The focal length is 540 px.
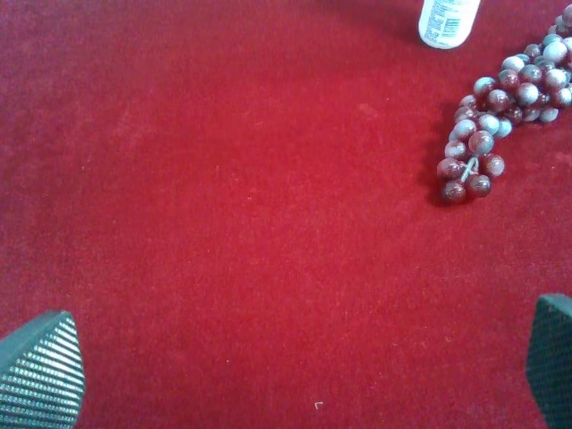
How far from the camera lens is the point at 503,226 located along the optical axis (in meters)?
0.44

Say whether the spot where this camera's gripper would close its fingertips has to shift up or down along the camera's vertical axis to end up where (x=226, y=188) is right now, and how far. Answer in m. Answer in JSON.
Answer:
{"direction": "up", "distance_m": 0.051}

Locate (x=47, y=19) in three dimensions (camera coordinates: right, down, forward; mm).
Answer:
(-248, -203, 568)

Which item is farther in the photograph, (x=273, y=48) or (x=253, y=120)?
(x=273, y=48)

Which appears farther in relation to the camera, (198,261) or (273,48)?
(273,48)

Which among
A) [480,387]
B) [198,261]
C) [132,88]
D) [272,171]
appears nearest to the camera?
[480,387]

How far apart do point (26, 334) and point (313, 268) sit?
0.31 meters

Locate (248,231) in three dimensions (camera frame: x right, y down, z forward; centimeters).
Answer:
(-3.1, 1.3, 42.7)

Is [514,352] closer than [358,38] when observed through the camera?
Yes

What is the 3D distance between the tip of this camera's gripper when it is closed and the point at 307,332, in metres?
0.27

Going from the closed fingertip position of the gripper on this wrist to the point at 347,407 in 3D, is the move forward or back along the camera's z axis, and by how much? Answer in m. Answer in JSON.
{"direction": "forward", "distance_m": 0.235}

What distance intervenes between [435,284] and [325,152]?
0.15 meters

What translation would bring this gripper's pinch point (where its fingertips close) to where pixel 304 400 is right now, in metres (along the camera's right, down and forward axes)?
(0.006, 0.093, 0.236)

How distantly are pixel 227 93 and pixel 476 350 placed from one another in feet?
1.02

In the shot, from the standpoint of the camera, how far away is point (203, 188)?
45.1 centimetres

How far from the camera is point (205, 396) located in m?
0.36

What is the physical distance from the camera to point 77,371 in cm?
12.0

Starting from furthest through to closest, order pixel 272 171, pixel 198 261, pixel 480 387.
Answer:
pixel 272 171, pixel 198 261, pixel 480 387

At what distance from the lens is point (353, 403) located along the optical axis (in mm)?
356

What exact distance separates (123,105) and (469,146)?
0.31m

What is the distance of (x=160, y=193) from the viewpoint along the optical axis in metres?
0.45

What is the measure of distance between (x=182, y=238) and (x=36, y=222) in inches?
4.52

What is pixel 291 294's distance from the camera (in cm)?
39.8

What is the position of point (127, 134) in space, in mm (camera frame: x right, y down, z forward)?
(-142, -71, 482)

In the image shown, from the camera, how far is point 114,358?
368 mm

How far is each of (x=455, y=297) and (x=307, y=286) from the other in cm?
10.9

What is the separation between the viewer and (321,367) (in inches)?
14.51
